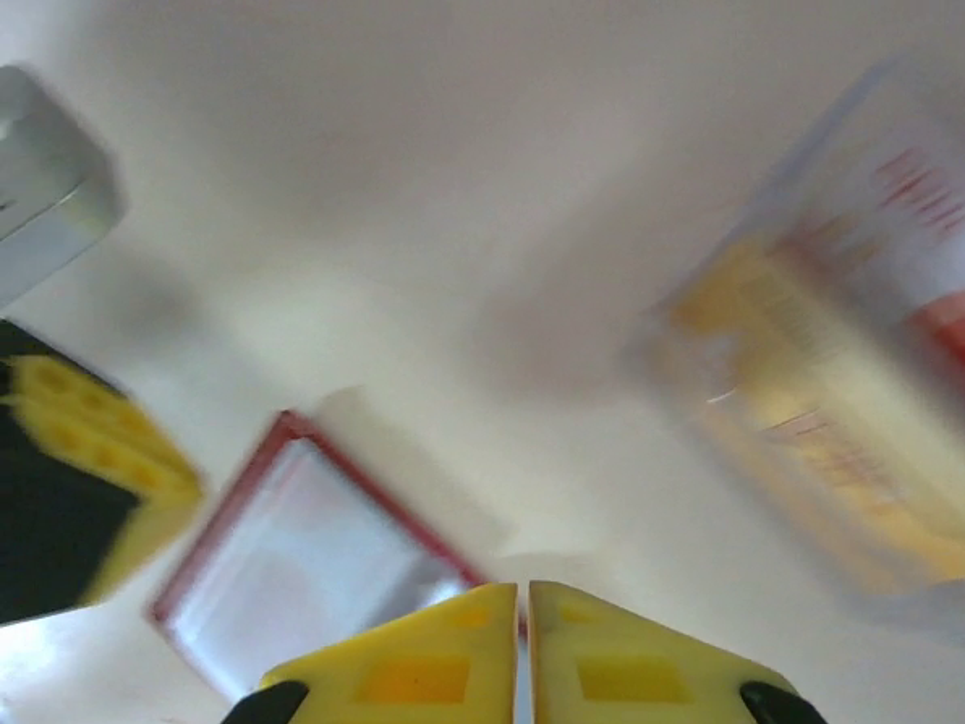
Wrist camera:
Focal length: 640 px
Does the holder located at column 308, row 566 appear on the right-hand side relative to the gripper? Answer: no
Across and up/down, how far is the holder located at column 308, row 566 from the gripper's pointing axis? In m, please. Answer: left by 0.07 m and down by 0.08 m
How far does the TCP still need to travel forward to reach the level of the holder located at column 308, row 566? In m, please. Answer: 0.10 m
